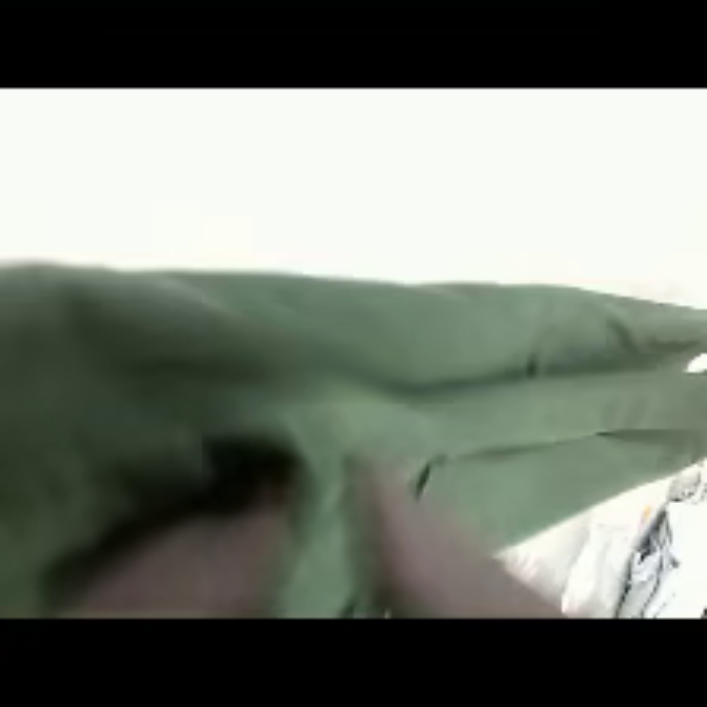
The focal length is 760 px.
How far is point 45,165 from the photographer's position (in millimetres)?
184

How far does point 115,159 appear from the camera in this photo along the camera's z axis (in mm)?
197

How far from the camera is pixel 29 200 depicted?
0.18m

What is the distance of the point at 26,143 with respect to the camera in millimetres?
179

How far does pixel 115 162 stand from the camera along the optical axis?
197 millimetres

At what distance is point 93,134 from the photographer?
19.0 centimetres
